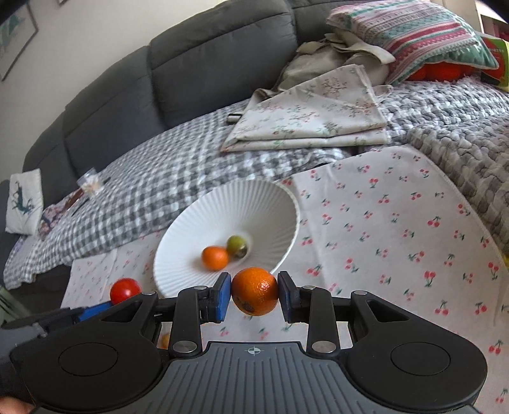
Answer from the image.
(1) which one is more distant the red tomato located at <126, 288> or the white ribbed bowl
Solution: white ribbed bowl
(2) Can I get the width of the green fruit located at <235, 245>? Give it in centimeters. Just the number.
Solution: 2.7
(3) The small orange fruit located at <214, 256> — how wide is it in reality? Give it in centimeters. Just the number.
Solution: 3.6
